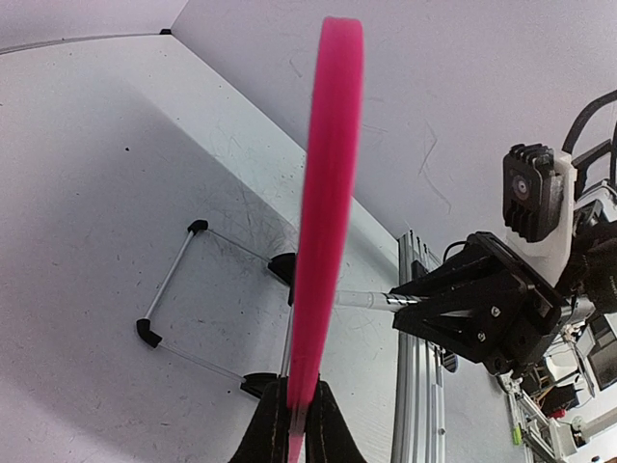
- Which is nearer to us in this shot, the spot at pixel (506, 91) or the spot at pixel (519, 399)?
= spot at pixel (506, 91)
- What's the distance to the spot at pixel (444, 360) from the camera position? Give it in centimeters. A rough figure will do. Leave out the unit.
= 52
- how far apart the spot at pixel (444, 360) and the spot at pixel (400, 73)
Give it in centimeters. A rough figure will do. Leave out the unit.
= 56
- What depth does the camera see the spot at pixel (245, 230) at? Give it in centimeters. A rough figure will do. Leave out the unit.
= 40
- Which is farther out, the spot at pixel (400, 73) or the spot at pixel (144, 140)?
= spot at pixel (400, 73)
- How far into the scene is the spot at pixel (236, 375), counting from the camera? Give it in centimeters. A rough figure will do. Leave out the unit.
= 27
